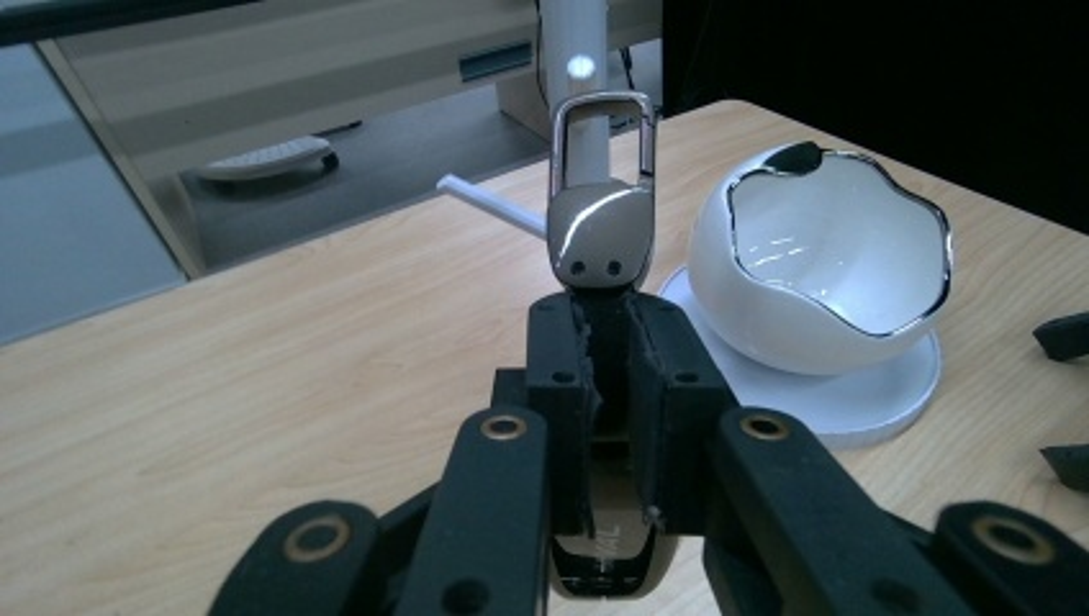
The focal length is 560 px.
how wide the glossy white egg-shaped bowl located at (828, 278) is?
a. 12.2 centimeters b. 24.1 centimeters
a
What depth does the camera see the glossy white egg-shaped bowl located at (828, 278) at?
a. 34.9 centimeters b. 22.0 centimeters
a
